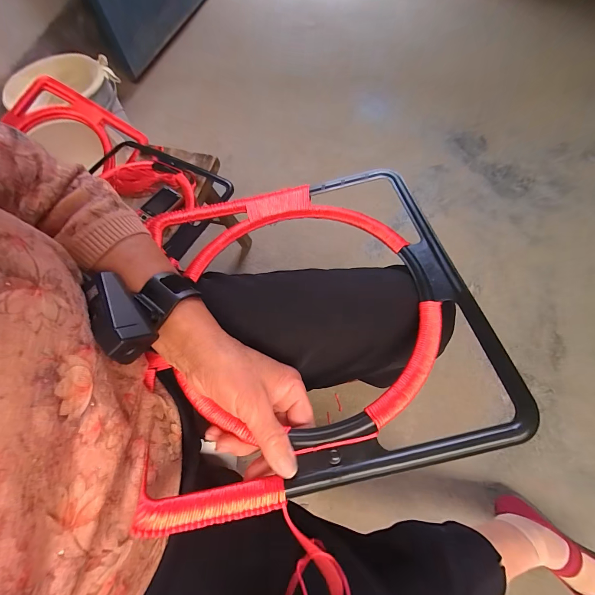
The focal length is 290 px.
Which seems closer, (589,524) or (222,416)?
(222,416)

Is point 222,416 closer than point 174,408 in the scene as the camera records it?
Yes

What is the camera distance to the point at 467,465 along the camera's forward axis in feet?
2.254

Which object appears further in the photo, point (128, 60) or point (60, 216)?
point (128, 60)

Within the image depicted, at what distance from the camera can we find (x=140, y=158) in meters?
0.701

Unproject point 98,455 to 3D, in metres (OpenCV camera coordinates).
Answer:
(-0.126, 0.101, 0.187)

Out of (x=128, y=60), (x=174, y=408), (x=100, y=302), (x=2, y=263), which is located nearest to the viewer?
(x=2, y=263)

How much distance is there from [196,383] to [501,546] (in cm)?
60.0

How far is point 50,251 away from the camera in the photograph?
20.5cm

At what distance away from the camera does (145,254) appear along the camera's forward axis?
0.269m

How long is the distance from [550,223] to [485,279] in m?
0.311

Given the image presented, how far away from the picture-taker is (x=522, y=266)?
0.911 m

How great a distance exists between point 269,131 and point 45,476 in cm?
184.9

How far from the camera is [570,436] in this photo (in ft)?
2.273

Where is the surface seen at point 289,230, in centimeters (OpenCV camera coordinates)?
(-2.5, -21.9, 96.3)

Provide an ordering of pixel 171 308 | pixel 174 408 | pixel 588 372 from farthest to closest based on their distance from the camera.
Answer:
pixel 588 372, pixel 174 408, pixel 171 308

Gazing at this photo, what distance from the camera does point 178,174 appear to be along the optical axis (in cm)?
64.7

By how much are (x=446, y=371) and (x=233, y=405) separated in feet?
2.478

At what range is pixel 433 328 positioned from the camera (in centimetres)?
27.0

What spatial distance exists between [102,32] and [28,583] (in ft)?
5.777

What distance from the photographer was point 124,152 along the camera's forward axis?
29.50 inches

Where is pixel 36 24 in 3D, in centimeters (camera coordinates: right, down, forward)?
(-93.3, -97.3, 104.9)

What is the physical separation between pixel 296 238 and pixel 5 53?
0.972 meters
